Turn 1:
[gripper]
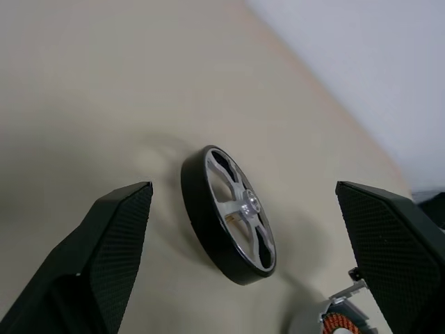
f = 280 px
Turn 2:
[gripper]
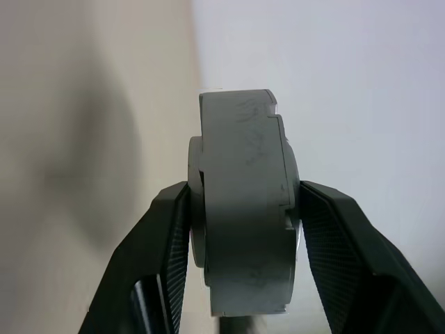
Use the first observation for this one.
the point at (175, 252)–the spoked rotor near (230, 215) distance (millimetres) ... 35
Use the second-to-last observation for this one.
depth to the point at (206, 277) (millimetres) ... 151
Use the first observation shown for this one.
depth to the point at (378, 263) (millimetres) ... 76
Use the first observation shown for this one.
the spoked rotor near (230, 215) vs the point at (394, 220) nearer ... point at (394, 220)
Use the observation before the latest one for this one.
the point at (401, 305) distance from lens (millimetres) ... 67
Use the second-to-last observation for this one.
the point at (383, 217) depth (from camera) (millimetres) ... 73
